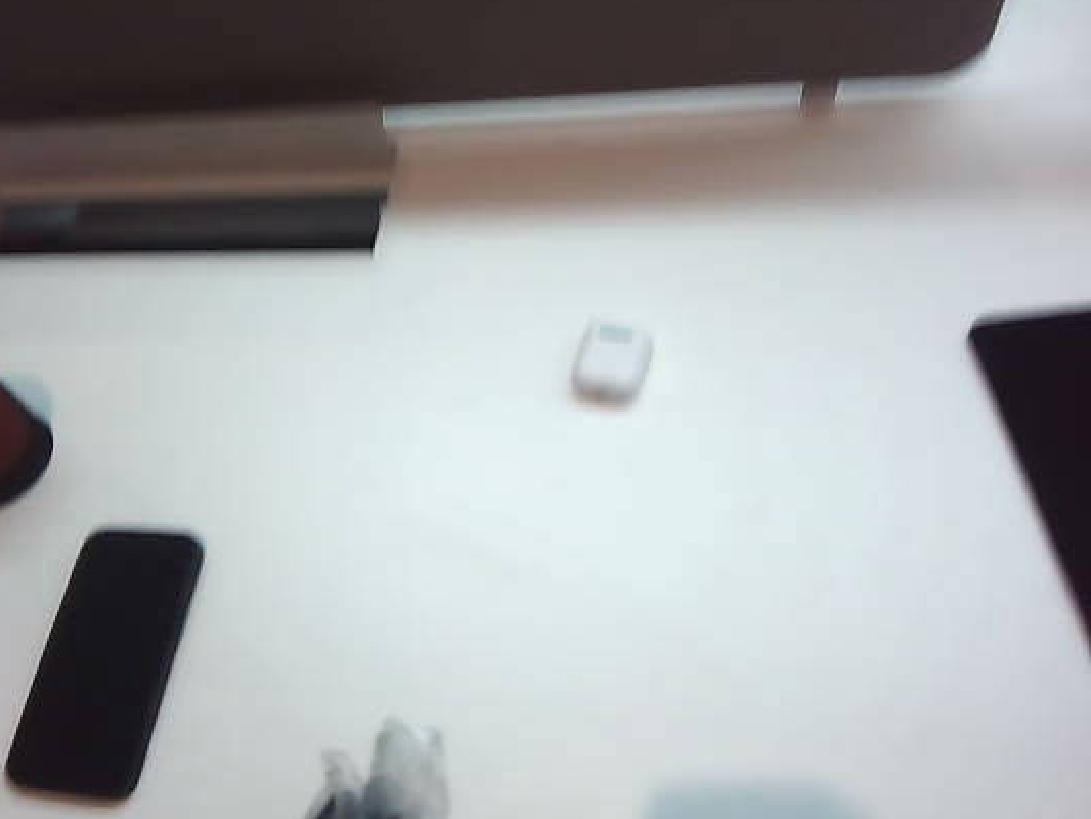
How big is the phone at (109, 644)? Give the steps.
Actual span ≈ 15.5 cm
Opposite edges: (66, 792), (142, 532)
Span in the image = √((142 − 66)² + (792 − 532)²) = 271 px
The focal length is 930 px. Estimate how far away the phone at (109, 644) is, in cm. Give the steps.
Depth = focal length × actual span ÷ span in the image = 930 × 15.5 ÷ 271 = 53.2 cm
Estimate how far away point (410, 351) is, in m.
0.640
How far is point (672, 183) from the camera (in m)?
0.675
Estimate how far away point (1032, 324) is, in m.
0.557
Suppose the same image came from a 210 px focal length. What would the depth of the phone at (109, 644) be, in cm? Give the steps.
Depth = focal length × actual span ÷ span in the image = 210 × 15.5 ÷ 271 = 12.0 cm
